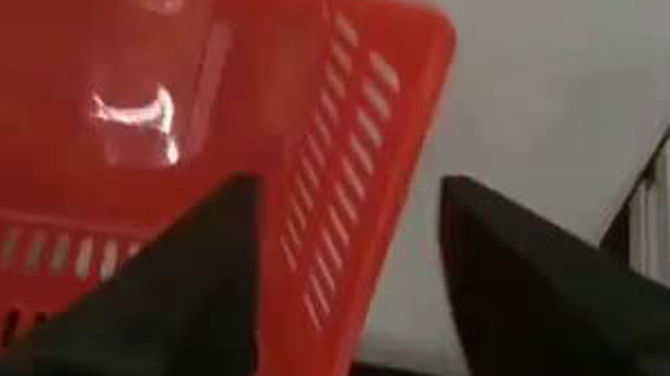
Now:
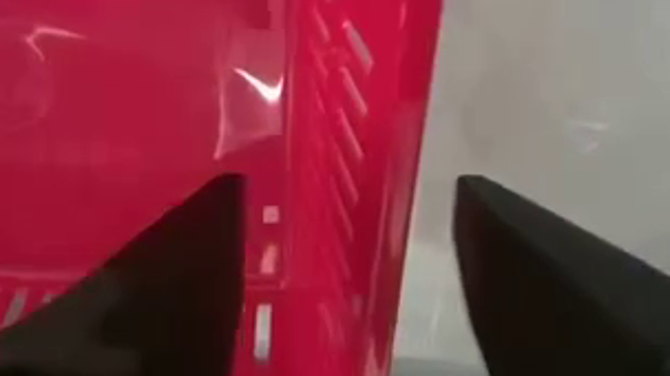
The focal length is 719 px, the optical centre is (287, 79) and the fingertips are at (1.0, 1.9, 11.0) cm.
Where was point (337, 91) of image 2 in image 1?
[352, 106]
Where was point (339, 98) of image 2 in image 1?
[354, 110]
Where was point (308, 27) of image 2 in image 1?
[326, 57]
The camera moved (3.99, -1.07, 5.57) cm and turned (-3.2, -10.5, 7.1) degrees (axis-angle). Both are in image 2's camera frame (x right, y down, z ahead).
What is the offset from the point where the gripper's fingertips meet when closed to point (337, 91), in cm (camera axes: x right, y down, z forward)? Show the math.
Match in image 1: (352, 106)
Lens distortion: small
Corrected for the turn = (352, 106) rotated by (3.2, 10.5, -7.1) degrees = (489, 49)
Disparity in x = 489 - 337 = 152 px
Pixels from centre = 489 - 287 = 202 px
Depth = (focal length * move right - pixels from centre * move ahead) / disparity = (719 * 3.99 - 202 * 5.57) / 152 = (2868.81 - 1125.14) / 152 = 1743.67 / 152 = 11.5 cm
Right of the camera = (x - centre x) * depth / focal length = (337 - 287) * 11.5 / 719 = 0.8 cm
Down from the camera = (y - centre y) * depth / focal length = (91 - 79) * 11.5 / 719 = 0.2 cm
From the fingertips = (right, down, depth) - fingertips = (0.8, 0.2, 11.5) - (1.0, 1.9, 11.0) = (-0.2, -1.7, 0.5) cm
Between the fingers? maybe
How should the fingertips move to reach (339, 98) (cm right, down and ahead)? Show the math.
Match in image 1: (354, 110)
Lens distortion: small
Corrected for the turn = (354, 110) rotated by (3.2, 10.5, -7.1) degrees = (491, 53)
Disparity in x = 491 - 339 = 152 px
Pixels from centre = 491 - 287 = 204 px
Depth = (focal length * move right - pixels from centre * move ahead) / disparity = (719 * 3.99 - 204 * 5.57) / 152 = (2868.81 - 1136.28) / 152 = 1732.53 / 152 = 11.4 cm
Right of the camera = (x - centre x) * depth / focal length = (339 - 287) * 11.4 / 719 = 0.8 cm
Down from the camera = (y - centre y) * depth / focal length = (98 - 79) * 11.4 / 719 = 0.3 cm
From the fingertips = (right, down, depth) - fingertips = (0.8, 0.3, 11.4) - (1.0, 1.9, 11.0) = (-0.2, -1.6, 0.4) cm
Between the fingers? maybe
